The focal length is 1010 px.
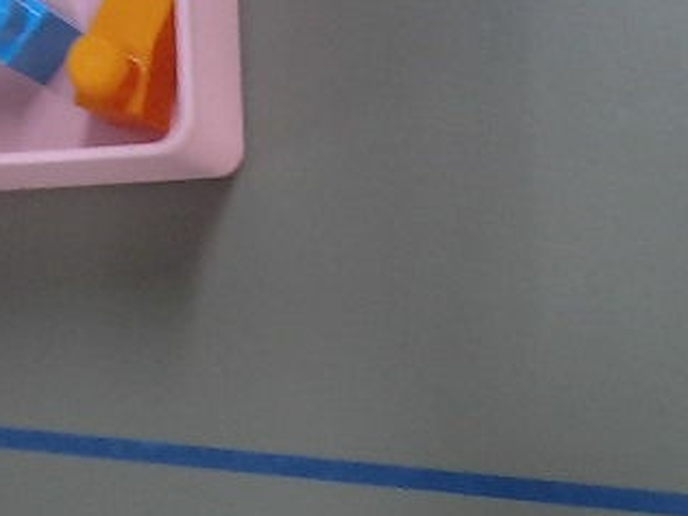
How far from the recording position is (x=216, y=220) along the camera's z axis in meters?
0.460

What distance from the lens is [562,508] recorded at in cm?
42.3

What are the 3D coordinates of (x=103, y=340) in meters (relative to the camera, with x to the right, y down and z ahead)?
(-0.110, 0.038, 0.465)

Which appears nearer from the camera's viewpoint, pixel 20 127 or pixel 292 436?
pixel 292 436

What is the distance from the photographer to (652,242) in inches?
16.78

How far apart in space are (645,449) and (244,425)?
0.174 m

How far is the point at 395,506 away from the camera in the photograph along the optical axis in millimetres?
435

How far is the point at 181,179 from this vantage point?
1.502 feet

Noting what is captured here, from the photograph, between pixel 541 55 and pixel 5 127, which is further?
pixel 5 127

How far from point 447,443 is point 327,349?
0.219 feet

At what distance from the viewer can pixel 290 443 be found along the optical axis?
445mm

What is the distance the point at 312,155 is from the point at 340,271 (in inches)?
2.12

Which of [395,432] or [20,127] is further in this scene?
[20,127]

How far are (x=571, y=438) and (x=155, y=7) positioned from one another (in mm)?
258

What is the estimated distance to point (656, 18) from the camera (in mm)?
434

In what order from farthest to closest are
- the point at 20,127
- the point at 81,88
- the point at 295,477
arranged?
the point at 20,127, the point at 295,477, the point at 81,88

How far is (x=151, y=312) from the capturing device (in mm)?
462

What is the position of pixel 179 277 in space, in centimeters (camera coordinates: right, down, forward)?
(-7.5, 0.9, 46.1)

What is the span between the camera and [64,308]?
0.469 m

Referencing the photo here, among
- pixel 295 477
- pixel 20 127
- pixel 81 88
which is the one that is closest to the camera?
pixel 81 88

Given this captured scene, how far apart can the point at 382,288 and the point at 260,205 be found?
0.067 meters

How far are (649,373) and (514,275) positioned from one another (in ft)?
0.231

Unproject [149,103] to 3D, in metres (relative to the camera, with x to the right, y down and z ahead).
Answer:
(-0.083, -0.066, 0.438)
